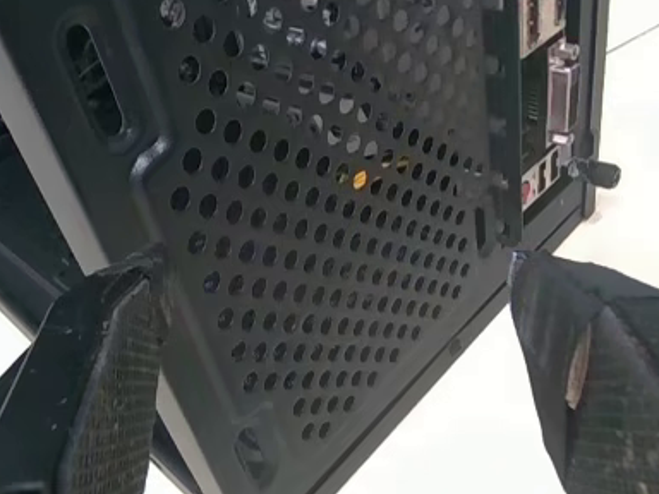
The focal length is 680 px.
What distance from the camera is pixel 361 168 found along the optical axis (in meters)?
0.16

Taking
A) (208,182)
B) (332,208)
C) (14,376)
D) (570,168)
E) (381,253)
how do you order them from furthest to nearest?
1. (570,168)
2. (381,253)
3. (332,208)
4. (208,182)
5. (14,376)

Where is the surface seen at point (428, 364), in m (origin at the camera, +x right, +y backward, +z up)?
(0.031, -0.220, -0.037)

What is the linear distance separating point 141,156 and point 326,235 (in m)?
0.06

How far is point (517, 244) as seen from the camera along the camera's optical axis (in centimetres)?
23.1

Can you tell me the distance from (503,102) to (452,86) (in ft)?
0.09

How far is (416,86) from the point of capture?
0.16 meters

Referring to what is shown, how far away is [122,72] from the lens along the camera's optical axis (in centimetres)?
10.6

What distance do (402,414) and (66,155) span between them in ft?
0.48

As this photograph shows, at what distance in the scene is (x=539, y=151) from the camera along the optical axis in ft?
0.76

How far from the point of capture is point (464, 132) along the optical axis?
0.19m

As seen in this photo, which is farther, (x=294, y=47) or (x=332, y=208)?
(x=332, y=208)

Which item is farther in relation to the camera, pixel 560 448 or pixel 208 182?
pixel 208 182

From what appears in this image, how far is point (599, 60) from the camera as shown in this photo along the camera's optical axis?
0.24 m

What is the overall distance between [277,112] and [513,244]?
0.407ft

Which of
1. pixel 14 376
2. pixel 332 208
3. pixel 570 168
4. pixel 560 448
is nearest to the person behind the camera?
pixel 14 376

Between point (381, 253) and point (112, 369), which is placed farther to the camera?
point (381, 253)

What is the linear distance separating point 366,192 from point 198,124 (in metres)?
0.06

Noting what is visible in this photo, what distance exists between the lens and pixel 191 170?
0.12m

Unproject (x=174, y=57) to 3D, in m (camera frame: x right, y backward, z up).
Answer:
(-0.026, -0.111, 0.032)

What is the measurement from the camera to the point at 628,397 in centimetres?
7.2

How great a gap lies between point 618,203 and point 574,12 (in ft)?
0.34

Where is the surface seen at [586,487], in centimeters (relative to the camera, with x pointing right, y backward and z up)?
(3.0, -8.2, -2.8)
